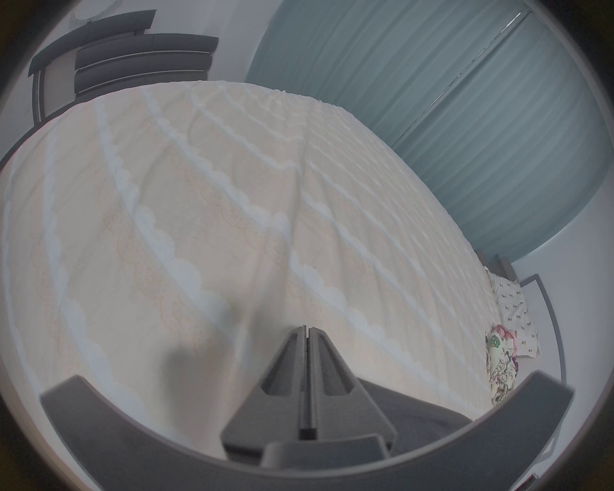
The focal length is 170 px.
how far is pixel x=251, y=198 from pixel x=413, y=348 in real life
Measure in cm. No need to be exact. Don't use digits. Answer: twenty-four centimetres
please estimate depth for pixel x=294, y=118
Measure in cm. No need to be exact. Don't use digits. Answer: thirty-one centimetres
Which one is less deep in the scene, pixel x=453, y=279 or pixel x=251, y=198? Answer: pixel x=251, y=198
Would you say pixel x=413, y=348 lies more than 30 centimetres from where the camera is? Return a boolean. Answer: false
